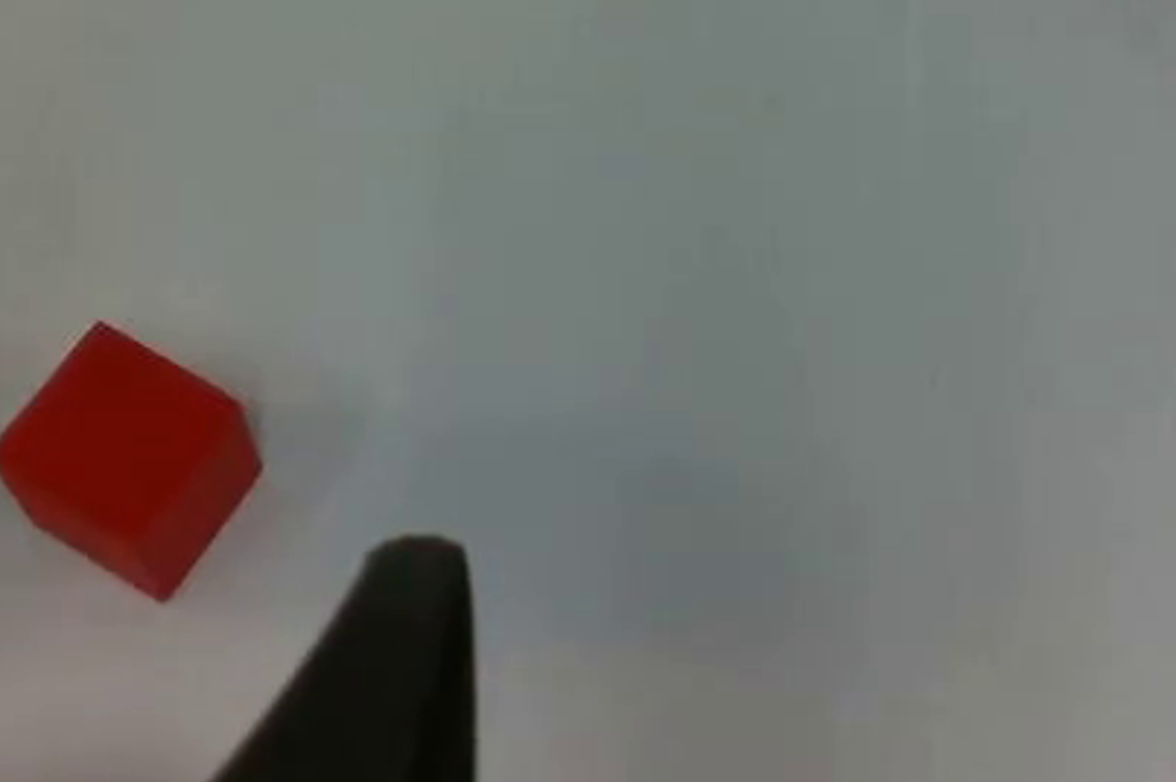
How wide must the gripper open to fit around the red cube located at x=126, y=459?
6.2 cm or so.
